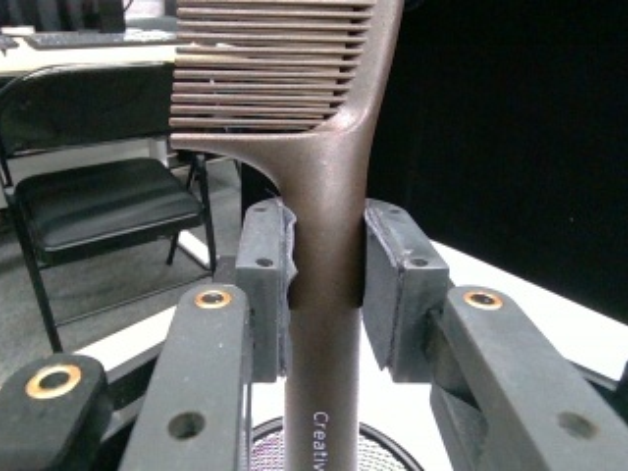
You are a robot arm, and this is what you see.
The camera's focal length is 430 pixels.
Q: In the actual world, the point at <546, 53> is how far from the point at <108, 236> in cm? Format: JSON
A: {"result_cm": 103.4}
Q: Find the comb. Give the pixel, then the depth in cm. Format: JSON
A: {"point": [324, 177], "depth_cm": 9.6}
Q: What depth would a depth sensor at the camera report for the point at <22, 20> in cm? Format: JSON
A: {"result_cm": 141.9}
